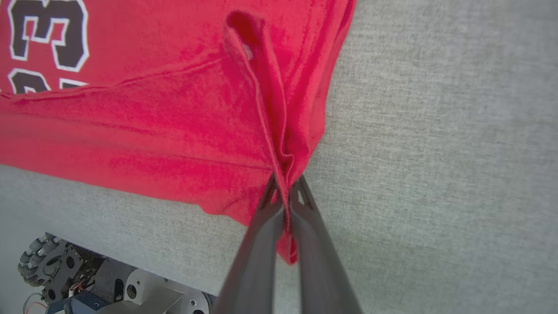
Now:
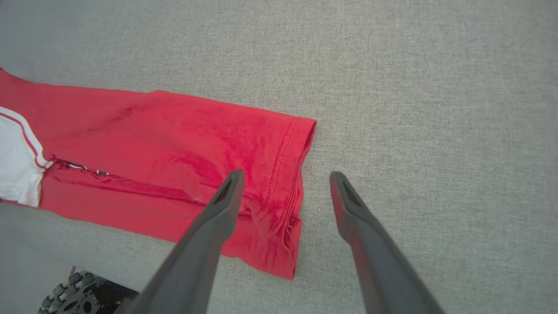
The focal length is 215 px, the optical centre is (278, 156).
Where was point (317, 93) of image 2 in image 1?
out of view
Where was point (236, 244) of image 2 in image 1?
[221, 199]
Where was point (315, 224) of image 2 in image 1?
[355, 168]
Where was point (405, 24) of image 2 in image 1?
out of view
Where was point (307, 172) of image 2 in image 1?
[345, 77]
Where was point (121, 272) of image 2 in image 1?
[70, 233]
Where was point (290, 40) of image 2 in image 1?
out of view
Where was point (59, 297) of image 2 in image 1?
[37, 253]
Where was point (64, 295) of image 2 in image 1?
[43, 250]
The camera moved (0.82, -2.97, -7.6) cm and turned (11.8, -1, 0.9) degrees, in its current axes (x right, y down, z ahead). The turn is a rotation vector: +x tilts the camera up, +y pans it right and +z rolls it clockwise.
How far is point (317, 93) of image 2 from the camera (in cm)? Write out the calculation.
Same point in image 1: out of view, so can't triangulate
Estimated depth ≈ 18.6 cm
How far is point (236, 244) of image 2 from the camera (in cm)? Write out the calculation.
Same point in image 1: (221, 199)
Lens distortion: small
Corrected for the turn = (221, 199) rotated by (-11.8, 1, -0.9) degrees = (222, 248)
Shift in x = 222 - 236 = -14 px
Pixels from centre = 222 - 278 = -56 px
Depth = (focal length × move right - pixels from centre × move ahead) / shift = (215 × 0.82 - (-56) × (-7.6)) / (-14) = (176.3 - 425.6) / (-14) = -249.3 / (-14) = 17.8 cm
